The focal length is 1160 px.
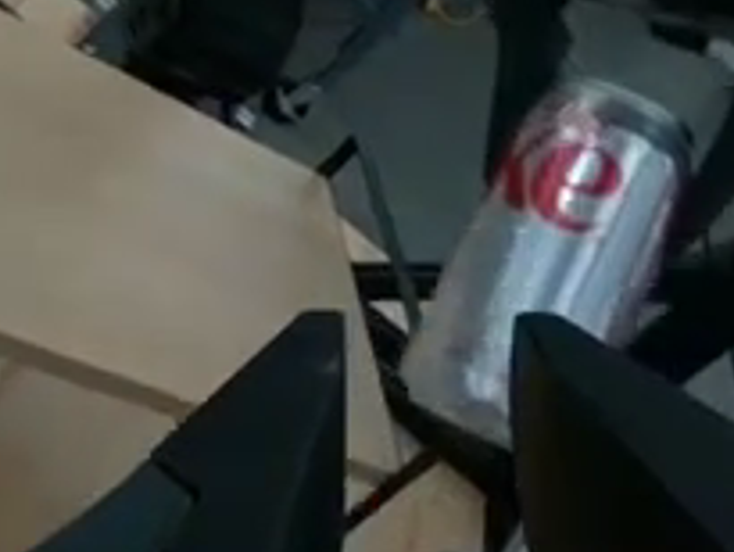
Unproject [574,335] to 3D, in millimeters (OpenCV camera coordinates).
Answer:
(18, 5, 101)

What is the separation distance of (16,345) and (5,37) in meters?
0.176

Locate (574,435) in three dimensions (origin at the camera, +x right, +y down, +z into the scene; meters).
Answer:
(0.015, 0.012, 0.088)

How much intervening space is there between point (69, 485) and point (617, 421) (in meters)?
0.537

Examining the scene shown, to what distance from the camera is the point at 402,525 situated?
75.2 cm

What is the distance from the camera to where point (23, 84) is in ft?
1.656

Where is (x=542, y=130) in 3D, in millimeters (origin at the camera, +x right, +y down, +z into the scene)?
(59, -50, 394)

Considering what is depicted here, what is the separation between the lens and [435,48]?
4.108 m

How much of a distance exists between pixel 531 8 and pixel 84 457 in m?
0.334

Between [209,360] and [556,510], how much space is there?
0.391m

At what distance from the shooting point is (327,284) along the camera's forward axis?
1.896 ft

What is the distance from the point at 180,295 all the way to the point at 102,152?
80 mm

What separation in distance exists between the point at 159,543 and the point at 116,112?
19.57 inches

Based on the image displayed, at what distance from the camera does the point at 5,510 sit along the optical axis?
0.545m

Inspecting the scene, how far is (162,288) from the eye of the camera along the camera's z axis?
0.484 metres

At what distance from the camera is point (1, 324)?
0.406 metres

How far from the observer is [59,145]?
0.495m

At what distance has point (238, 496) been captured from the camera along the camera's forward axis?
0.229 ft
